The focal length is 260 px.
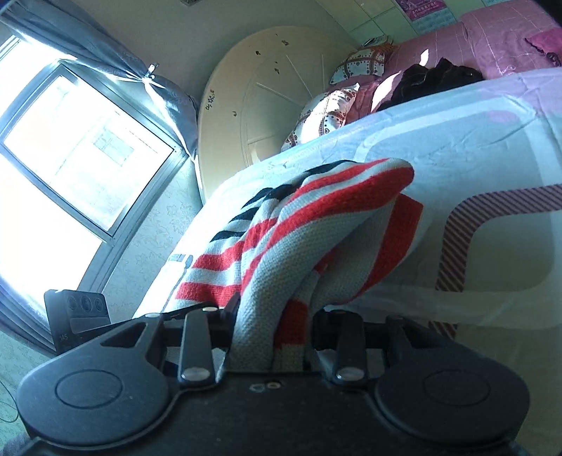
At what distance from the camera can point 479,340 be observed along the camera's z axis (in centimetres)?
11.5

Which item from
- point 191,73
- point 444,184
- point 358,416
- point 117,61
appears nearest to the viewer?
point 358,416

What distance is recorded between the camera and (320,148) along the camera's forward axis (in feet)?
1.470

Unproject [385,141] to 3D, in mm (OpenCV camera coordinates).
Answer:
(146, -131, 311)

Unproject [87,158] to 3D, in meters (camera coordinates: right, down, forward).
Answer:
(-0.874, -0.378, 0.951)

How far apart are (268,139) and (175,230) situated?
25.63 inches

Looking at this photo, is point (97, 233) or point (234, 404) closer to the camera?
point (234, 404)

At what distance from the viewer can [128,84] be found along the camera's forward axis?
3.059 ft

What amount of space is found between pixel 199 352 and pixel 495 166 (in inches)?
9.85

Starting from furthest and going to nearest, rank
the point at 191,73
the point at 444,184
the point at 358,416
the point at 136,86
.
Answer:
the point at 191,73
the point at 136,86
the point at 444,184
the point at 358,416

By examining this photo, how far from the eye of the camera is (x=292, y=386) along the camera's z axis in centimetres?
6.0

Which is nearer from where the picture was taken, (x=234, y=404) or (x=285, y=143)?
(x=234, y=404)

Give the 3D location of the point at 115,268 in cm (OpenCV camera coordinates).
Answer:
(-69.3, 12.6, 98.9)

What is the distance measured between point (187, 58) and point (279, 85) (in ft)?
1.786

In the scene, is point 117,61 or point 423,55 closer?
point 117,61

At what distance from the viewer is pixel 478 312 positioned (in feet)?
0.412

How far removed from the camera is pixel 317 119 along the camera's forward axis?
105.9 cm

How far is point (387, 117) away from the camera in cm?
34.0

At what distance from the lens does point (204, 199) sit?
1.114 meters

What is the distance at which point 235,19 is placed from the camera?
1.226m

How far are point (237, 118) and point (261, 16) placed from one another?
3.132 ft

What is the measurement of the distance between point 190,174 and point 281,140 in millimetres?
508

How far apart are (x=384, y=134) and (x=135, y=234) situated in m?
1.055
